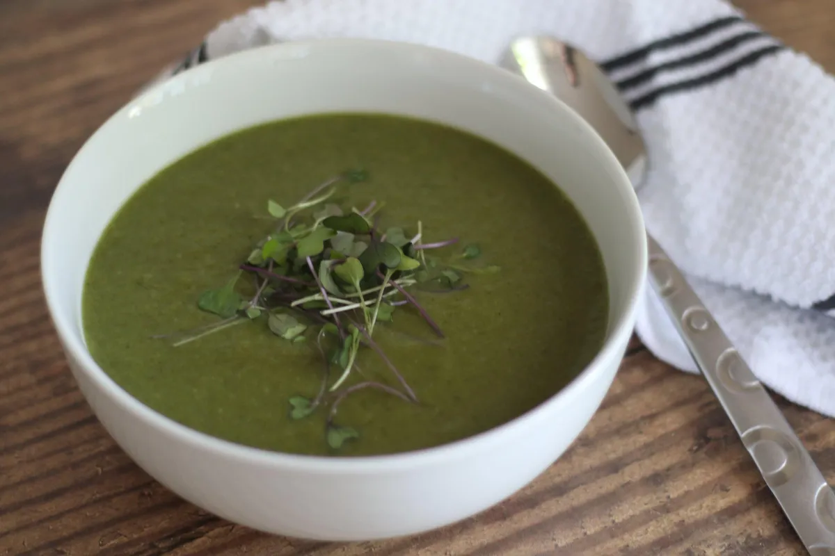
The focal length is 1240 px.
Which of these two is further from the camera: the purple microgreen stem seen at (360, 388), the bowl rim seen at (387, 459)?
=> the purple microgreen stem
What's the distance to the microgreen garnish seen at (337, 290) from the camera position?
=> approximately 0.336 m
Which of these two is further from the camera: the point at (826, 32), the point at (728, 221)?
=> the point at (826, 32)
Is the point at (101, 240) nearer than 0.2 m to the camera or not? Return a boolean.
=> false
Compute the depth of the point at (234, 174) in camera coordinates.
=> approximately 0.382 m
